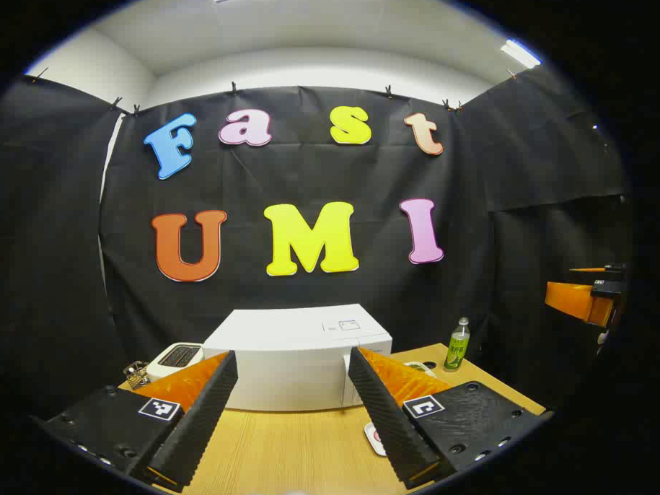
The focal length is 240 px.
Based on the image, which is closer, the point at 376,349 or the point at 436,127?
the point at 376,349

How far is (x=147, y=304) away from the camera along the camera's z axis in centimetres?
64.0

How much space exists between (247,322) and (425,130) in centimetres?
115.0

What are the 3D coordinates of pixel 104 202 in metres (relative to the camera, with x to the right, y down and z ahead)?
(-0.919, -0.231, 0.589)

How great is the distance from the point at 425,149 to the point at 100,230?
145.7 centimetres

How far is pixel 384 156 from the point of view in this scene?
892mm

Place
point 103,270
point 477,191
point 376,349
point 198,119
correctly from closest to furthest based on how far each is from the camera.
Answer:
point 376,349 < point 103,270 < point 198,119 < point 477,191

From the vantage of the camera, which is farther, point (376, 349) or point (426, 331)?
point (426, 331)

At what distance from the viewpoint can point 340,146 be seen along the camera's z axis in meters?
0.861

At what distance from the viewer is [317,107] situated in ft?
2.780

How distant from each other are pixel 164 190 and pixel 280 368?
2.687 ft

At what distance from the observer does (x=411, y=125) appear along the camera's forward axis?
903mm

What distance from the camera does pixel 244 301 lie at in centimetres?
74.8

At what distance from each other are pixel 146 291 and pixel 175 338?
0.232m

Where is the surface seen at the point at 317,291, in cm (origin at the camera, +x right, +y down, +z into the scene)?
(-4.2, 17.7, 80.7)

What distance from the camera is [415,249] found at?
87.7 cm

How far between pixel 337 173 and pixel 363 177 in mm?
106

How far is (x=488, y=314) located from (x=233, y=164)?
1.384 meters

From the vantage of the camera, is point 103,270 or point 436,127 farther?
point 436,127

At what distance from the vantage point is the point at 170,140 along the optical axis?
0.702m

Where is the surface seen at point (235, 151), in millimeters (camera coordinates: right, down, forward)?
(-354, -431, 775)

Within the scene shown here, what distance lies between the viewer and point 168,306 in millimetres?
669

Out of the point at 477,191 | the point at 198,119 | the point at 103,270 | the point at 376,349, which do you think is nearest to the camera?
the point at 376,349
